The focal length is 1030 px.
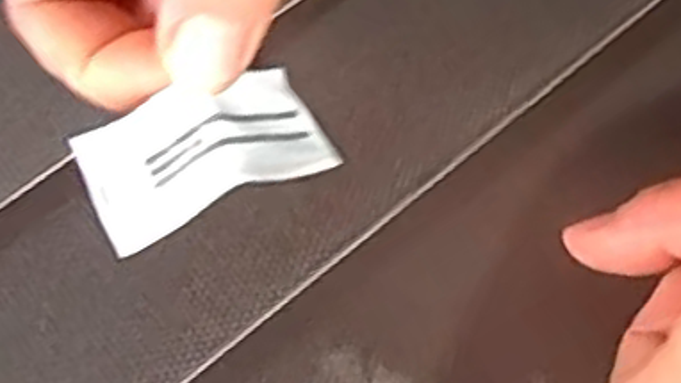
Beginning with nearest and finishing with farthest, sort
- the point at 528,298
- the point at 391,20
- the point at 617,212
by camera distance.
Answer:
the point at 617,212, the point at 528,298, the point at 391,20

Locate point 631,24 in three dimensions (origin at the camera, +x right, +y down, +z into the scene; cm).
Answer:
(8.9, -5.1, 30.8)

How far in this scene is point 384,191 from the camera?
28.2cm

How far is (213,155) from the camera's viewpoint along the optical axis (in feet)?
0.66

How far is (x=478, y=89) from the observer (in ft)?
0.97

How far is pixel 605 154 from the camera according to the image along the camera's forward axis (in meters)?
0.29

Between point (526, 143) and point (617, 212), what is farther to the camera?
point (526, 143)

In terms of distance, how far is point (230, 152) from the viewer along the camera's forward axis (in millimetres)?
202

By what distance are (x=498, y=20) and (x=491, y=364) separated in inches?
4.12

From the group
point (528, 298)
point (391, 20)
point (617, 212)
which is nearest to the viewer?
point (617, 212)

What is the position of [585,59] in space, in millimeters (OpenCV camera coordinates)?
(73, -39, 303)

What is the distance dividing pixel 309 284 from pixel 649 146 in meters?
0.11

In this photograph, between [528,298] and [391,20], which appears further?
[391,20]

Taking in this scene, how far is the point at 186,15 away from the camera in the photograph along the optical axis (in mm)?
194

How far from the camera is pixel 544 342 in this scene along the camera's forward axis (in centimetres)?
27.0

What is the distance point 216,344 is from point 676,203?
120mm

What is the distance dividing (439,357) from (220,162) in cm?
9.6

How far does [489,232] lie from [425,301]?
0.03 m

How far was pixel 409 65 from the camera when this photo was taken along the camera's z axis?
299mm

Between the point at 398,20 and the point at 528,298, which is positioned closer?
the point at 528,298

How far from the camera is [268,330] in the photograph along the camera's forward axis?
0.27 m

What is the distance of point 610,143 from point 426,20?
6.5 centimetres

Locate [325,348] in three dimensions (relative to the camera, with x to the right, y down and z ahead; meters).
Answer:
(-0.004, 0.040, 0.268)
